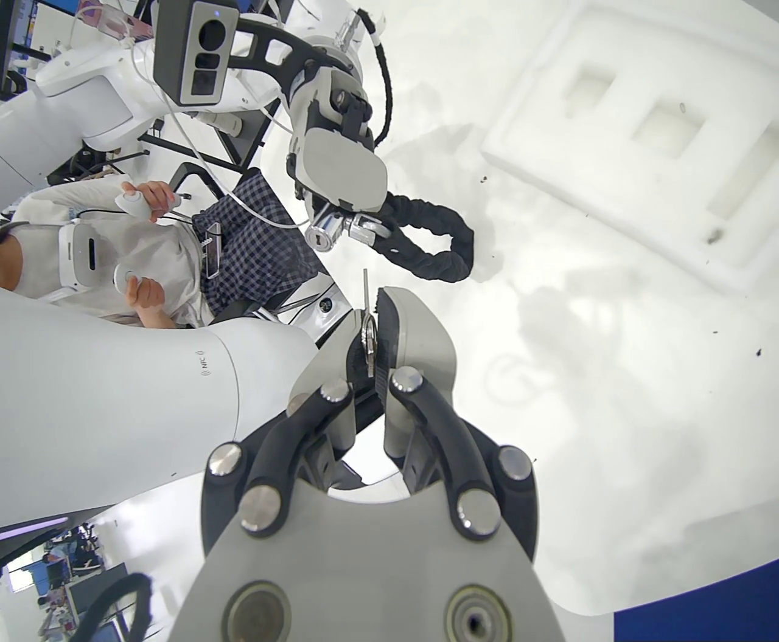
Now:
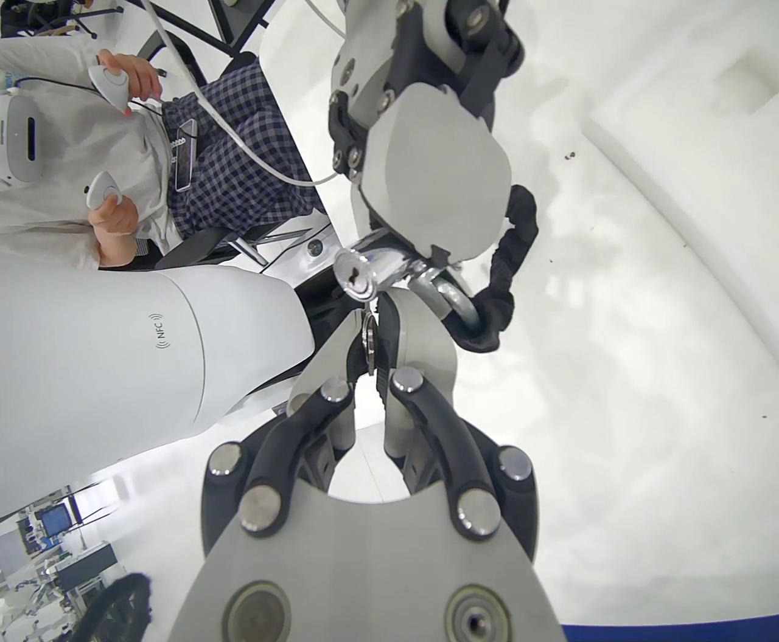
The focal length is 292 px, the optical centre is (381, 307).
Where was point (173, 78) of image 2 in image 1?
[198, 197]
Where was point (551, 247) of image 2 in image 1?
[490, 246]
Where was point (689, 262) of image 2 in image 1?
[595, 226]
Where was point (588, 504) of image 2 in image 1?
[594, 464]
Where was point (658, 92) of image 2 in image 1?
[525, 118]
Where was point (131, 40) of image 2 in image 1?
[160, 174]
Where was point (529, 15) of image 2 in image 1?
[433, 96]
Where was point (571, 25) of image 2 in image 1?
[462, 94]
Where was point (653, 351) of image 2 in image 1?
[595, 304]
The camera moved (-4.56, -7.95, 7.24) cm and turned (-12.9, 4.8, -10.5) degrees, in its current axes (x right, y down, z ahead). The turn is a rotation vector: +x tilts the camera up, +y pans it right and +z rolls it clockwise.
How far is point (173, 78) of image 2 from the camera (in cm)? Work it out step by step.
Match in image 1: (198, 197)
Lens distortion: too large to triangulate
Depth ≈ 154.4 cm
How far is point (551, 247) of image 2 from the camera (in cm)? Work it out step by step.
Match in image 1: (490, 246)
Lens distortion: small
Without the rotation = (490, 246) rotated by (12.9, -4.8, 10.5) degrees = (485, 196)
Shift in x = 485 - 551 = -66 px
Pixels from centre = 485 - 381 = 104 px
Depth = (focal length * move right - pixels from centre * move ahead) / shift = (292 * (-4.56) - 104 * 7.24) / (-66) = (-1331.52 - 752.96) / (-66) = -2084.48 / (-66) = 31.6 cm
